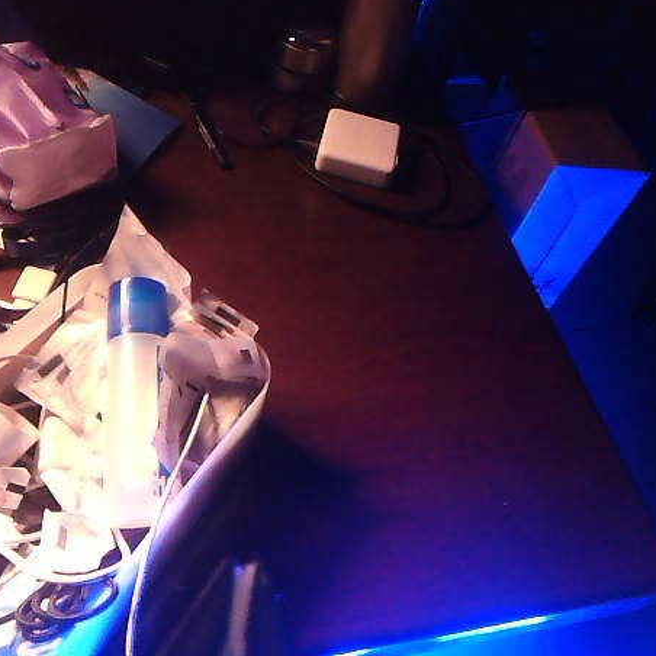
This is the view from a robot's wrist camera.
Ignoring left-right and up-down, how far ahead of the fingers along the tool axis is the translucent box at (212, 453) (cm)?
Still 22.5 cm.
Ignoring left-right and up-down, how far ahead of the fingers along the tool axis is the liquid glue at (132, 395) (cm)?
Still 25.7 cm.
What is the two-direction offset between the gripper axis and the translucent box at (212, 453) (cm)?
Shift 4.7 cm to the left and 17.6 cm down.
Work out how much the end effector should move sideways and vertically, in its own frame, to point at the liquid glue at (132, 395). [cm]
In the gripper's own frame, pointing the fingers straight at the liquid glue at (132, 395) calls for a shift of 9.8 cm to the left and 15.8 cm down.
